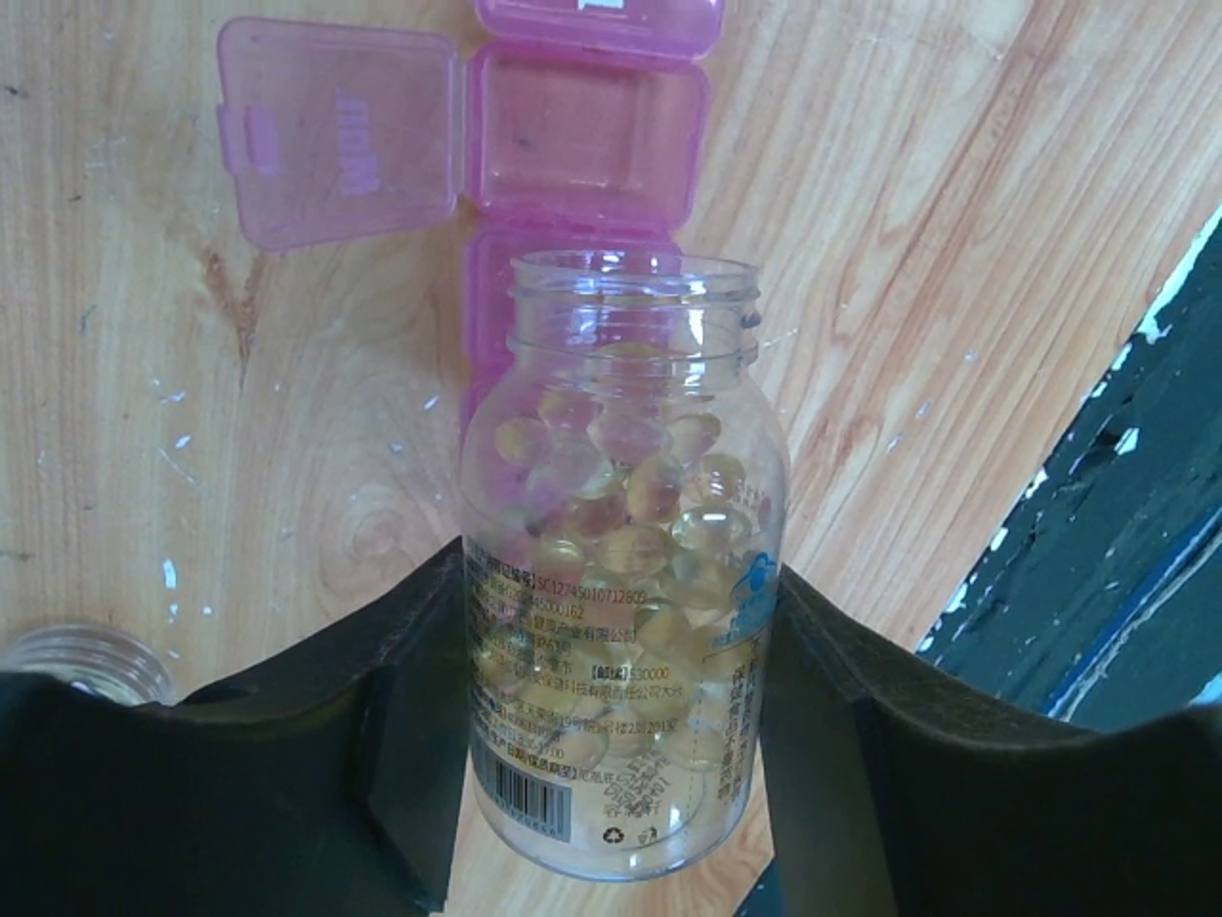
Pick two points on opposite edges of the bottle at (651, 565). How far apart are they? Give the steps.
True span ≈ 4.8 cm
Edge pixels: (466, 565), (778, 565)
Apparent span = 778 - 466 = 312 px
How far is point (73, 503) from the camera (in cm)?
16.7
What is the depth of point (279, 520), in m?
0.177
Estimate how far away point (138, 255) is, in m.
0.142
